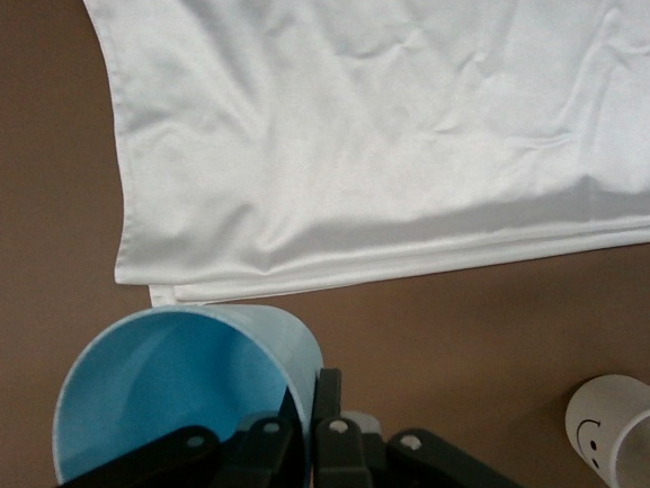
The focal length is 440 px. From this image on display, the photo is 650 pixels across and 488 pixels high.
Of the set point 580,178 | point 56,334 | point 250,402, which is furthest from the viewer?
point 56,334

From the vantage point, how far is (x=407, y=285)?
1.328 ft

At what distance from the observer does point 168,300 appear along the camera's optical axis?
42.8 cm

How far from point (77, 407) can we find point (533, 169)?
38.4cm

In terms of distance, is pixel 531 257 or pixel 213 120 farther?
pixel 213 120

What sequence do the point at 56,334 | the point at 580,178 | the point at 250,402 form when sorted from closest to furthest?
1. the point at 250,402
2. the point at 580,178
3. the point at 56,334

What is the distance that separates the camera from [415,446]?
107mm

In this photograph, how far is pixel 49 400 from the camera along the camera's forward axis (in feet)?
1.456

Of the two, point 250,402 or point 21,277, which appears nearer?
point 250,402

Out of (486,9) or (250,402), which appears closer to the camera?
(250,402)

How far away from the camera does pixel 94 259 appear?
0.436 m

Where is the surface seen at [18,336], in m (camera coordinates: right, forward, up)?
(-0.306, 0.446, -0.092)

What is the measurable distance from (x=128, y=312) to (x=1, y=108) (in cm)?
24.0

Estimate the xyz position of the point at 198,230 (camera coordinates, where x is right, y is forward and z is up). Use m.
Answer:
(-0.118, 0.416, 0.013)

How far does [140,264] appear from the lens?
415mm

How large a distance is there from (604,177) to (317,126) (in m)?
0.265

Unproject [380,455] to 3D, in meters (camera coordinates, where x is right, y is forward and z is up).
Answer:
(0.014, 0.112, -0.055)

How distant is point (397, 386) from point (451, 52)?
1.031ft

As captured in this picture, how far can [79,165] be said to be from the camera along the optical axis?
436 millimetres

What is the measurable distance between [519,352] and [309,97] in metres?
0.307

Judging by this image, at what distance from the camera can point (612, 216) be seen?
37.9 cm

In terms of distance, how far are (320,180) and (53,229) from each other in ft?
0.886

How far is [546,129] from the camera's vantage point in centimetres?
38.7
